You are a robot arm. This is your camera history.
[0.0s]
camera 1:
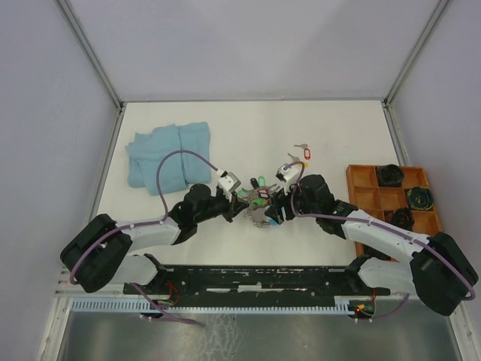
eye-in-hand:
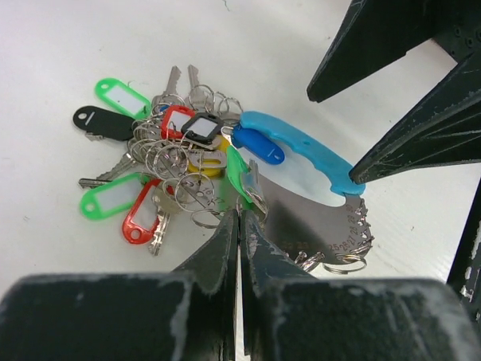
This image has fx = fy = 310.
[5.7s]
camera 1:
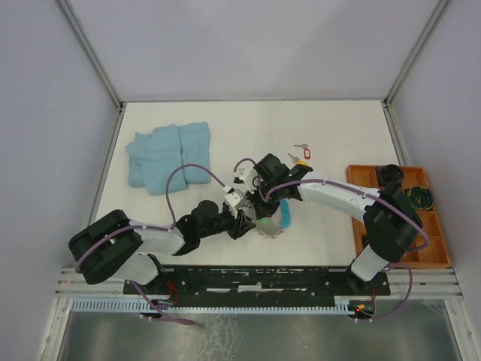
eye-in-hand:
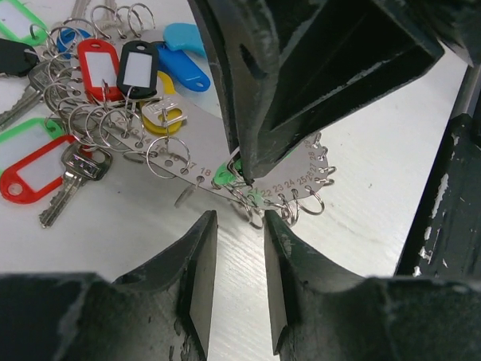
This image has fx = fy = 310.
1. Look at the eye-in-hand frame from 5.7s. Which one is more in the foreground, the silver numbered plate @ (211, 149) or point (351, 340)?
point (351, 340)
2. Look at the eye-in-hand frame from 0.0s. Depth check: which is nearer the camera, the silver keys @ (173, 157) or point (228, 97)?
the silver keys @ (173, 157)
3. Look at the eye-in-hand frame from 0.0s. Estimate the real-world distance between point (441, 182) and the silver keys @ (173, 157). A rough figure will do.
0.25 metres
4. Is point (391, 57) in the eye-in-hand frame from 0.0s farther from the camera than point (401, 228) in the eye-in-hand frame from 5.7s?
no
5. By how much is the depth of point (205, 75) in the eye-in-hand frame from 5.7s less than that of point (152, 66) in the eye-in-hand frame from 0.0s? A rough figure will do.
0.05 metres
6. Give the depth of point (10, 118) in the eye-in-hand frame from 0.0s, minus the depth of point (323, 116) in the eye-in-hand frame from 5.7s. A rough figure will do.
0.11 metres
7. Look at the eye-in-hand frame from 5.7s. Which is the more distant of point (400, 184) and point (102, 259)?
point (400, 184)
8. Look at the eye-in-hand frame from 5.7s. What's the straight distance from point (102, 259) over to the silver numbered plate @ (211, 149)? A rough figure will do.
0.08 metres
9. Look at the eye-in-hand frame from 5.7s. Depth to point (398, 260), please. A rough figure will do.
0.22 metres
